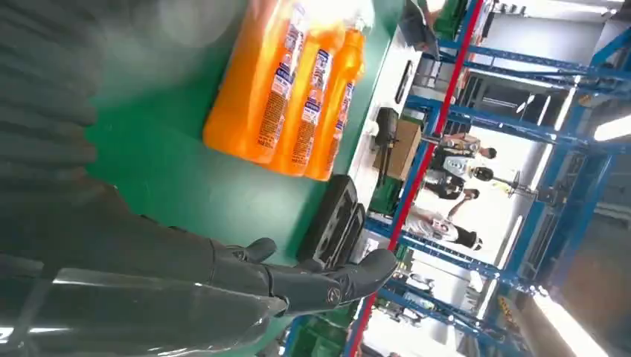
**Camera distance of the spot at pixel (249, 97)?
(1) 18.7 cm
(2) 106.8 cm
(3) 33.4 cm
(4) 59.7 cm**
3

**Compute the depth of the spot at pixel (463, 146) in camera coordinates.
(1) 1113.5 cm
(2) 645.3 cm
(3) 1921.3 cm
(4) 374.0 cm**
4

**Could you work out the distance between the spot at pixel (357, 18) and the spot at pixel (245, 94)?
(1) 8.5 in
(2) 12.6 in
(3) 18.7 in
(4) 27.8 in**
2

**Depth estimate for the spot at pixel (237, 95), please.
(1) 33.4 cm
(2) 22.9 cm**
1

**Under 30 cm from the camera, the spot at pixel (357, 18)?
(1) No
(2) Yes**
1

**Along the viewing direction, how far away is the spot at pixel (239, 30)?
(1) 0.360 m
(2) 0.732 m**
1

